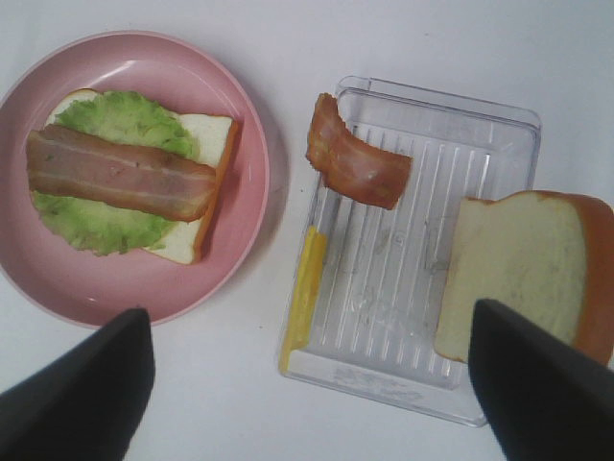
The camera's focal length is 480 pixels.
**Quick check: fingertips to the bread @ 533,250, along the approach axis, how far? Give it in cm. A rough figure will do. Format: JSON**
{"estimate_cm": 12}

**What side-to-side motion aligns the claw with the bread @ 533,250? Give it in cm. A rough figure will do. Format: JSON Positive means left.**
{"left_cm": -12}

